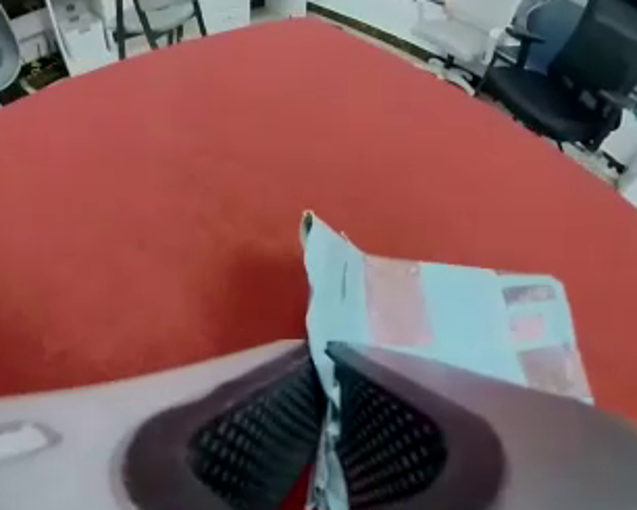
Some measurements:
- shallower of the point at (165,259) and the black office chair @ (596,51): The point at (165,259).
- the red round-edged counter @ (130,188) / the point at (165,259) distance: 5.7cm.
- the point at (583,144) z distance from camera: 104.0cm.
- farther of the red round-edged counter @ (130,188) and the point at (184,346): The red round-edged counter @ (130,188).
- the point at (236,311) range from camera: 13.5cm.
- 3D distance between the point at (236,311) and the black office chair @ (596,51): 180.6cm.
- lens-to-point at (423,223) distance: 17.2cm.
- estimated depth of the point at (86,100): 20.4cm.
